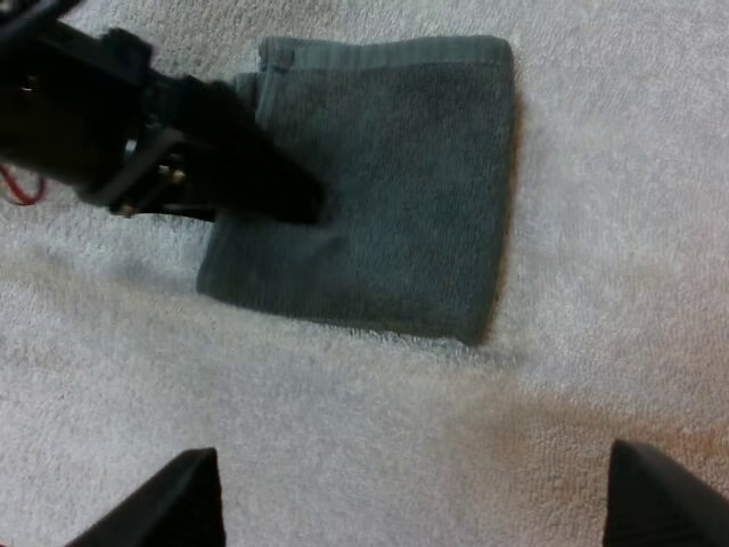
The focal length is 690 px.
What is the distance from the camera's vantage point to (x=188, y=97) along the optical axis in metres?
0.262

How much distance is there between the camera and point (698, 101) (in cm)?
33.0

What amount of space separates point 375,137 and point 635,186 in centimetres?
12.9

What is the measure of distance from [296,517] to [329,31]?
0.833 feet

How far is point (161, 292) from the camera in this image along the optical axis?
0.392 meters

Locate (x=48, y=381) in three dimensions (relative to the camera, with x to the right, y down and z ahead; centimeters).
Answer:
(-18.7, 5.6, 40.3)

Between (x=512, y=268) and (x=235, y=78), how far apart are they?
0.178m

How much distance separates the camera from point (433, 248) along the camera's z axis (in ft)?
1.123

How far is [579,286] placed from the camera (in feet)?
1.102

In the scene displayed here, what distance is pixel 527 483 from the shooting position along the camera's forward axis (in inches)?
13.26

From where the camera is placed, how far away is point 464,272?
0.338 meters

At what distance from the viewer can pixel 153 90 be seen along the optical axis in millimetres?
261

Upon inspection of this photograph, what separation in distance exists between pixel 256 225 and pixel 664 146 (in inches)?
8.09

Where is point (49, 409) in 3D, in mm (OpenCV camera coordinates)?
(-185, 72, 401)

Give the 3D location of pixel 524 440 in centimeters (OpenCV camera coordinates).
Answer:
(7.4, 7.6, 33.9)

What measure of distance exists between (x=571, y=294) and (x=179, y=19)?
25.5 centimetres

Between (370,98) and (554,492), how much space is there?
21.5 cm

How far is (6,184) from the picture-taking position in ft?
1.345
